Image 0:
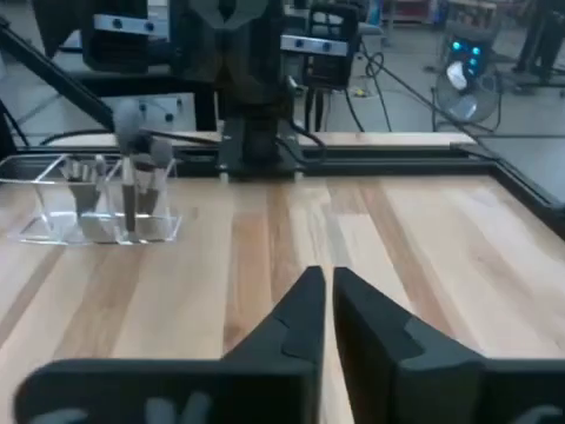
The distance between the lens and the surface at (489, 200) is 21 in.
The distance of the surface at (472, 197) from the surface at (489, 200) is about 1 in.
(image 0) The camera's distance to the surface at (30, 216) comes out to 18 in.
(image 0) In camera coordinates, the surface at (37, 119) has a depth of 116 in.
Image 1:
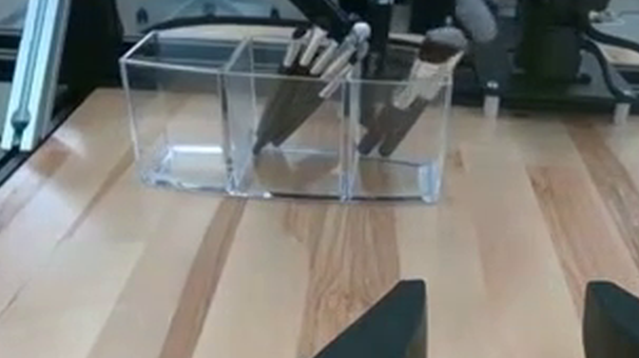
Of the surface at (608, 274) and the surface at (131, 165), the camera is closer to the surface at (608, 274).
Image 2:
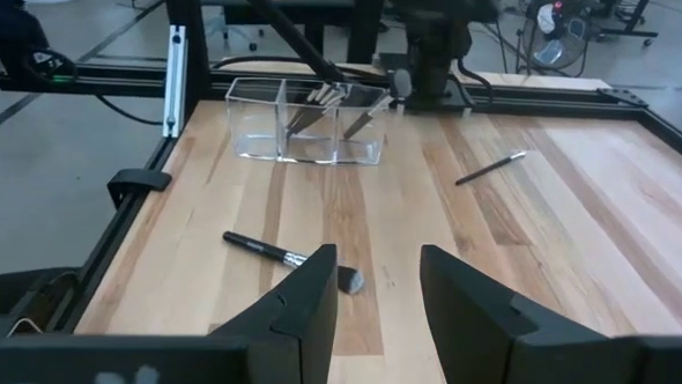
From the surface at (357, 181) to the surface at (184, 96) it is 10 in.
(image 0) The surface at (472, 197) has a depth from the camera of 21 in.
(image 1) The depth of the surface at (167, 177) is 17 in.
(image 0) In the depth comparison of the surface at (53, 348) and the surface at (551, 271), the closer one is the surface at (53, 348).
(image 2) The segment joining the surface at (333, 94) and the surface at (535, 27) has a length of 128 in.
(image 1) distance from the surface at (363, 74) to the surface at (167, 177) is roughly 5 in
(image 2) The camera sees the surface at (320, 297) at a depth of 3 in.
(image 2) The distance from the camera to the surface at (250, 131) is 17 in.
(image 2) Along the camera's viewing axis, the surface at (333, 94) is 16 in out.
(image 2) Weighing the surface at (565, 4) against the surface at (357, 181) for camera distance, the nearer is the surface at (357, 181).
